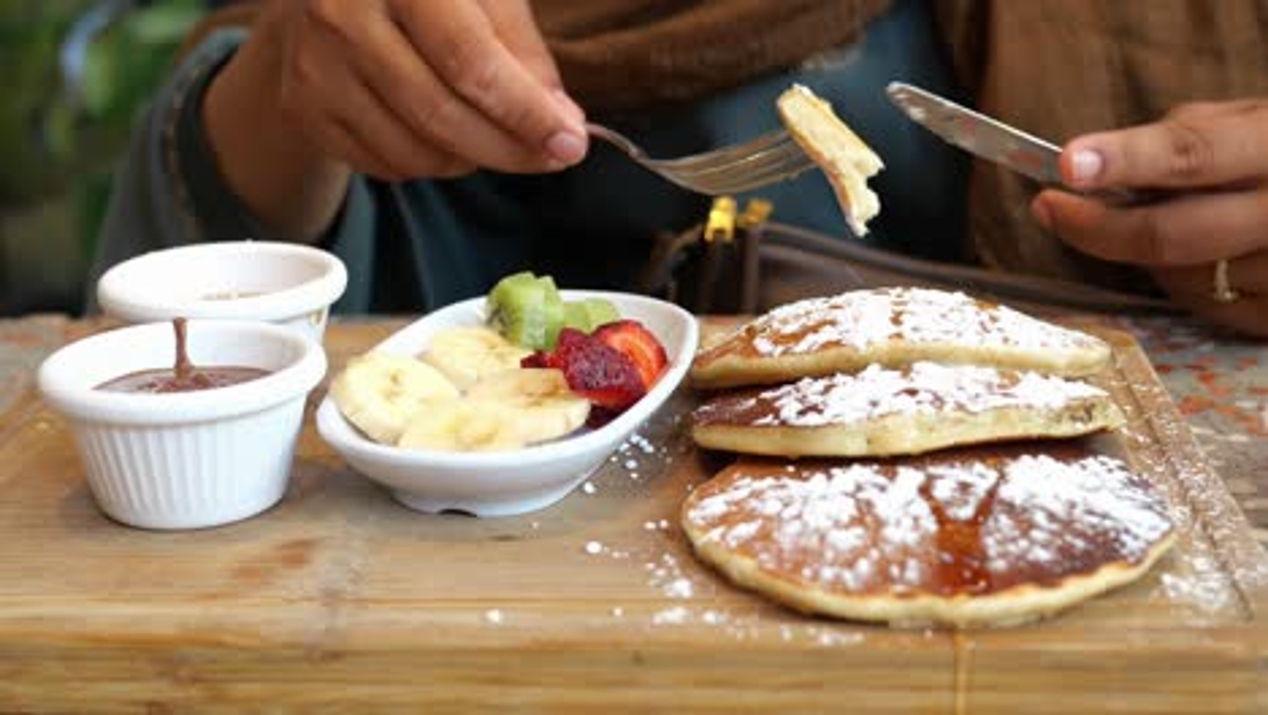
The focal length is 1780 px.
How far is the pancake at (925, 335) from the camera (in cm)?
48.8
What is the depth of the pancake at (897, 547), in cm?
40.1
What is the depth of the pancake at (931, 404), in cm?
44.4
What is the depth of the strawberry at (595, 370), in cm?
46.2
